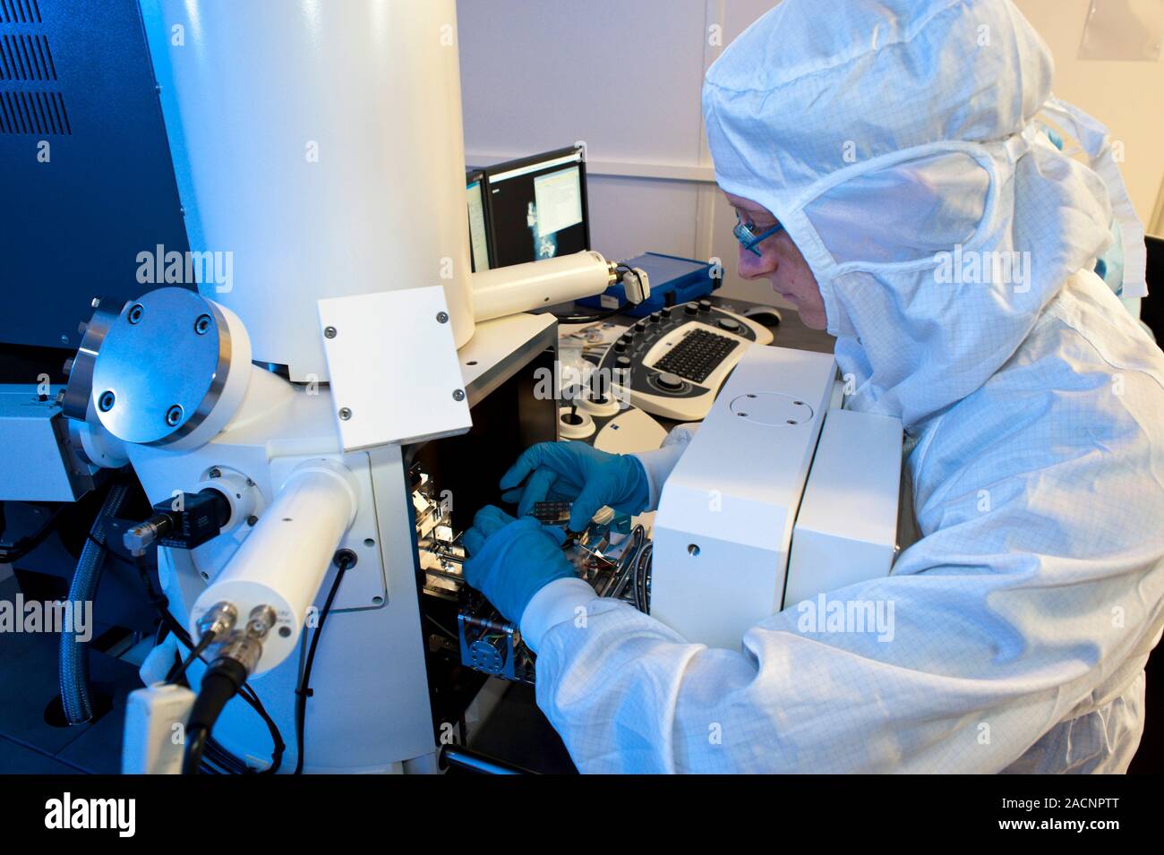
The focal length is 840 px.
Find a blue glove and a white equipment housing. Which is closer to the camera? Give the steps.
Blue glove: pixel (577, 481), depth ≈ 110.5 cm
White equipment housing: pixel (774, 500), depth ≈ 69.9 cm
Compare the depths: 69.9 < 110.5
Closer to the camera: white equipment housing
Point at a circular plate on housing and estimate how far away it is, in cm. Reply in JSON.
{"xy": [162, 366], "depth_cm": 67.7}
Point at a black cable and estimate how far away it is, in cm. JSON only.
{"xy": [311, 662], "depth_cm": 77.7}
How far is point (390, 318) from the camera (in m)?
0.72
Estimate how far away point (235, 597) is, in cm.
54.6
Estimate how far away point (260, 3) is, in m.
0.65
